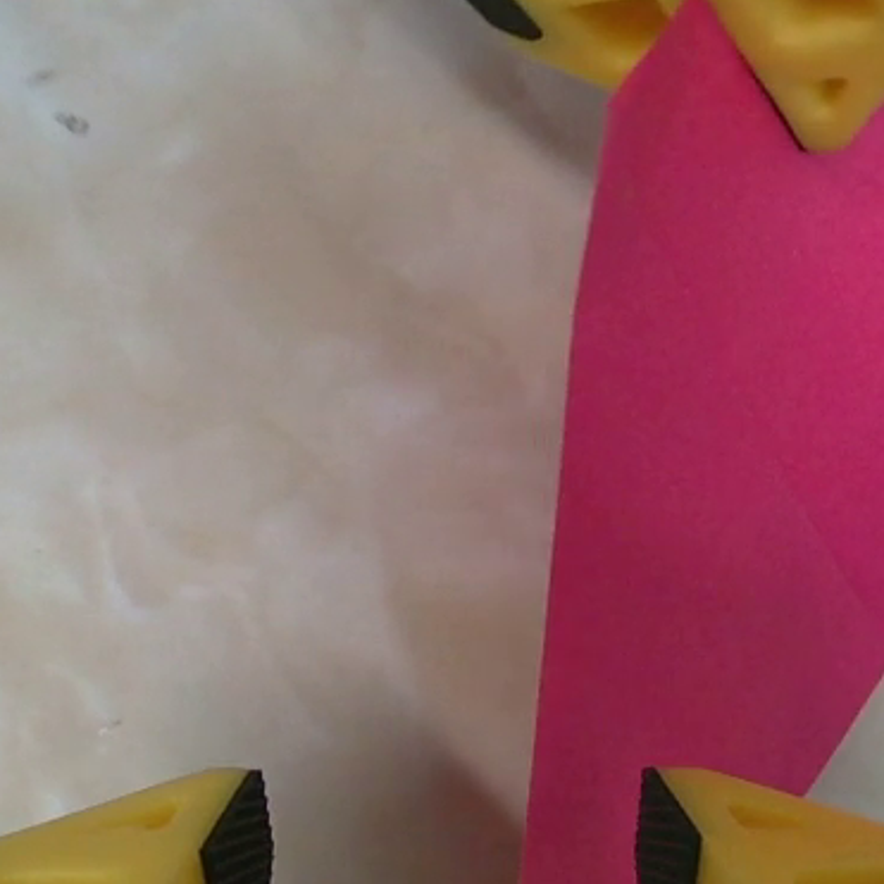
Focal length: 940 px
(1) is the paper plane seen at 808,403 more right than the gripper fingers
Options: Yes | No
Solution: Yes
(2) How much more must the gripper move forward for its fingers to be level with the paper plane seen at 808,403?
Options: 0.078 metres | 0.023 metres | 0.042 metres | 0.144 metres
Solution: 0.042 metres
